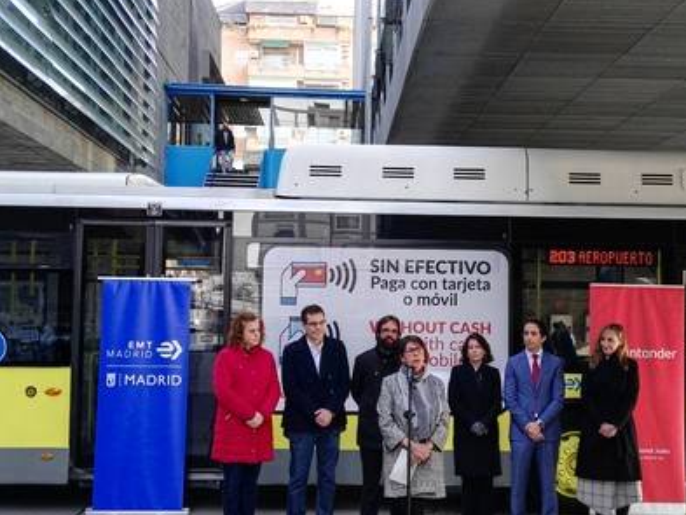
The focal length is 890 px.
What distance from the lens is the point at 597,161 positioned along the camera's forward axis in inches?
335

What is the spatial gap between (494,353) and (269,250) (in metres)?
2.37

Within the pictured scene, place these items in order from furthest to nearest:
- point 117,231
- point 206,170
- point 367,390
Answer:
point 206,170, point 117,231, point 367,390

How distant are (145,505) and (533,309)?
4064 millimetres

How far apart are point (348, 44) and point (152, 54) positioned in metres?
55.7

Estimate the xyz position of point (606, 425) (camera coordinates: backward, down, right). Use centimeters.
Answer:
(-704, 136, 214)

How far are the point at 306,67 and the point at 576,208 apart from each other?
7283 cm

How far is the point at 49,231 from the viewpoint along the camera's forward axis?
28.5ft

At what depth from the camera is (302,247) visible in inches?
336

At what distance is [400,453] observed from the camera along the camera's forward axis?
21.9 ft

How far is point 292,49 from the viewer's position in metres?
79.3

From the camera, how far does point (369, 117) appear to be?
25932 millimetres

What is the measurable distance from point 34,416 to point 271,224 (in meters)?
2.85

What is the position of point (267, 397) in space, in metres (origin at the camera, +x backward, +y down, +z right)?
(-7.19, 1.13, -0.60)

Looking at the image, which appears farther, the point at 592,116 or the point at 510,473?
the point at 592,116

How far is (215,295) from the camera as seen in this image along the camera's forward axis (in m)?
8.60

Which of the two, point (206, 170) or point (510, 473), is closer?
point (510, 473)

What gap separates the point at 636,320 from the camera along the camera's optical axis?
26.7 ft

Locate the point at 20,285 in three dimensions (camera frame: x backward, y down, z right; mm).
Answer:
(-8597, 269, -3059)

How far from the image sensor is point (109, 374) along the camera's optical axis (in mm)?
8262

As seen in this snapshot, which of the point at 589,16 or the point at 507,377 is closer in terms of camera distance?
the point at 507,377

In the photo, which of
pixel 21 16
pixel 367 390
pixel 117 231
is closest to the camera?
pixel 367 390

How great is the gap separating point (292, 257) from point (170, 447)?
6.85ft
